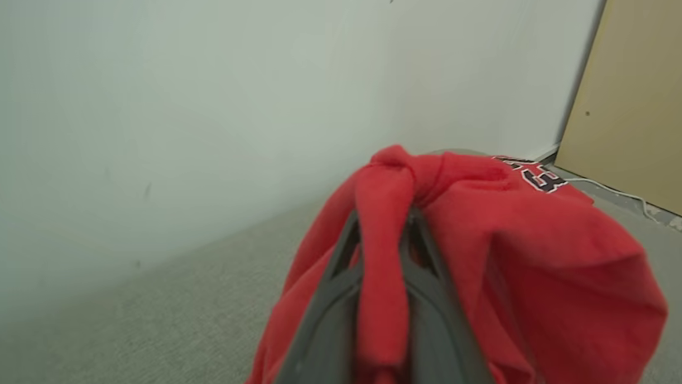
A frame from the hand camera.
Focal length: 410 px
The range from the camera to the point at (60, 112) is 387 millimetres.
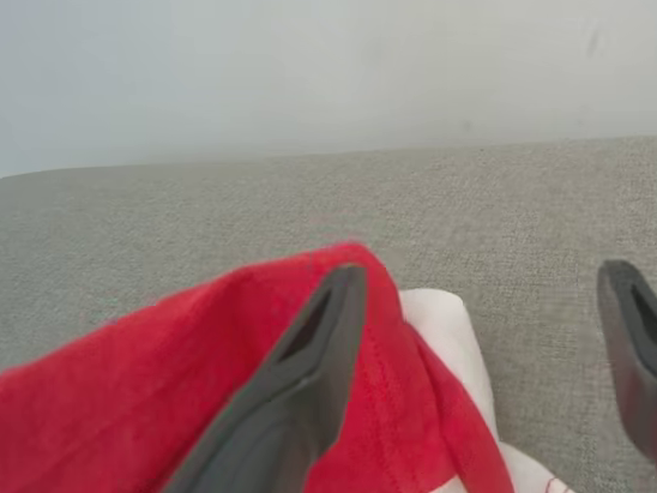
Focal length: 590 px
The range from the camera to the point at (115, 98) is 669 millimetres.
